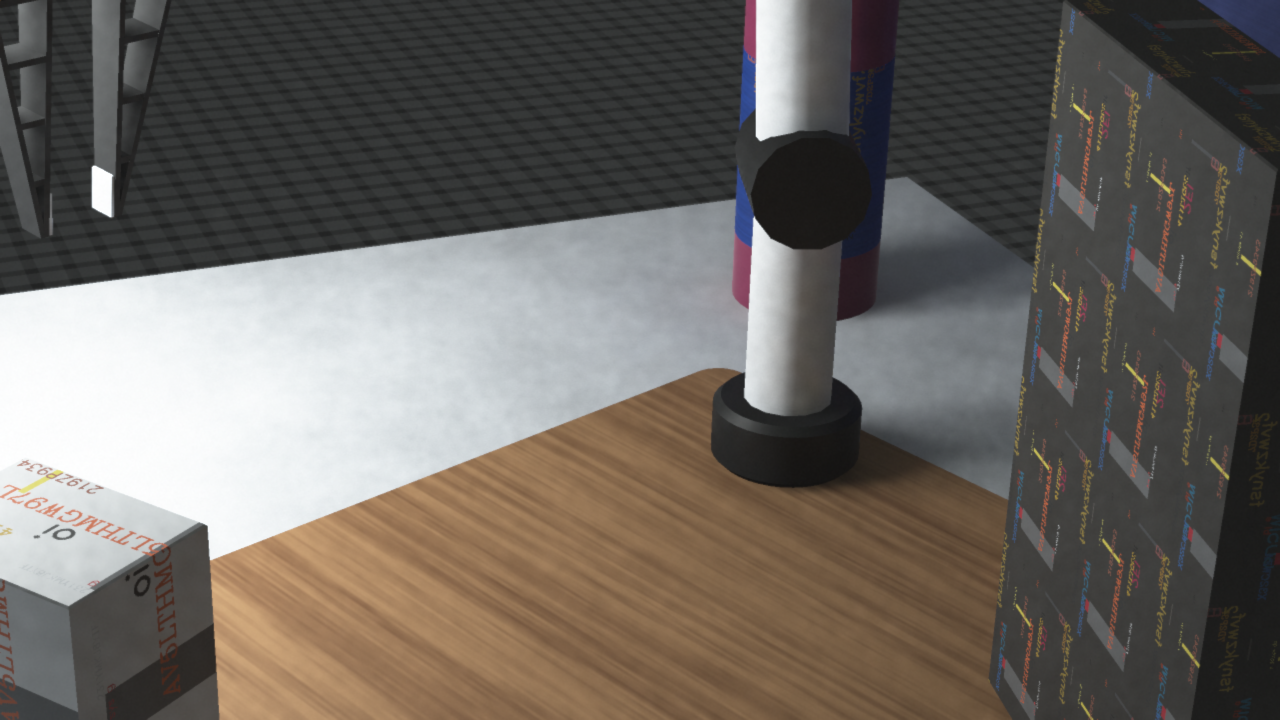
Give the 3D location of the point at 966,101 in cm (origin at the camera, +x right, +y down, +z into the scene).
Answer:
(58.9, -46.6, 417.1)

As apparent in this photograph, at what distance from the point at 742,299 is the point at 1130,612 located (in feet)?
1.813

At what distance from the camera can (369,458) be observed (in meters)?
1.204

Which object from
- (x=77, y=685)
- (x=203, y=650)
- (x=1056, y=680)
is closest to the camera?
(x=77, y=685)

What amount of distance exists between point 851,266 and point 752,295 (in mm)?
205

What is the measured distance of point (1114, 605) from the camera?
0.882 meters

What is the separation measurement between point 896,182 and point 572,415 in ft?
1.380

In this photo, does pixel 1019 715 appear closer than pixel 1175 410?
No

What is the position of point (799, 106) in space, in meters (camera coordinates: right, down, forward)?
(0.077, -0.122, 1.111)

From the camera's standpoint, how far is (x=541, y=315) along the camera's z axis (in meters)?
1.371

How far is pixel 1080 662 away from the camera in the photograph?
920mm

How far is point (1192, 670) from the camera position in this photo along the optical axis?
2.679 ft

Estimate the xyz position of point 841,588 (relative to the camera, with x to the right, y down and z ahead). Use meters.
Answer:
(0.096, 0.108, 1.098)

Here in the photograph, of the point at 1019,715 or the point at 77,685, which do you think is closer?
the point at 77,685

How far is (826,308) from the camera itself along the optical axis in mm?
1163

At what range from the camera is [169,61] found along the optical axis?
13.939ft

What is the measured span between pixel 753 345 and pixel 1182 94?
0.412 meters

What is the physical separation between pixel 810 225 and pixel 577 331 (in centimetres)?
25.9

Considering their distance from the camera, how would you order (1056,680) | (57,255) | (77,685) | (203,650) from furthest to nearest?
(57,255) → (1056,680) → (203,650) → (77,685)

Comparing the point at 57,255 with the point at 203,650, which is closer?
the point at 203,650

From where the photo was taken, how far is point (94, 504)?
818 mm

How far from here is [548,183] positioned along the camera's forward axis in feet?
12.296

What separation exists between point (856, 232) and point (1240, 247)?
0.602 metres
